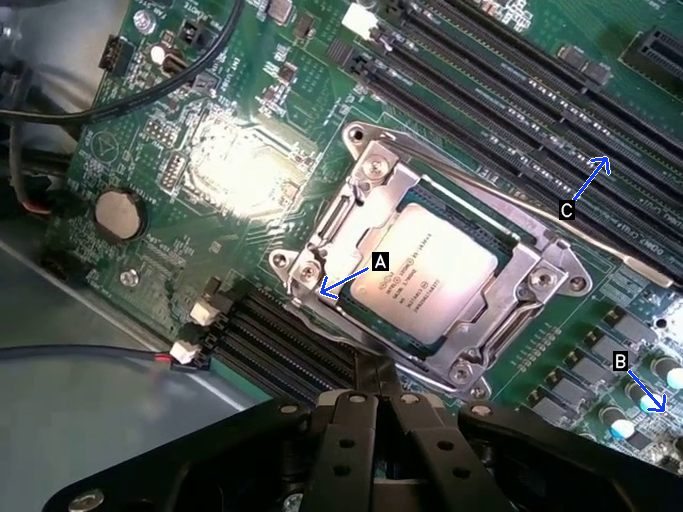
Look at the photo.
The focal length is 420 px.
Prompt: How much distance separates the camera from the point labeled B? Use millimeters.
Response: 152

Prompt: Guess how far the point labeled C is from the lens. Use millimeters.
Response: 131

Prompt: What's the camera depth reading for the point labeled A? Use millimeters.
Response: 157

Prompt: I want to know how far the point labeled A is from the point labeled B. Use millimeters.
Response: 133

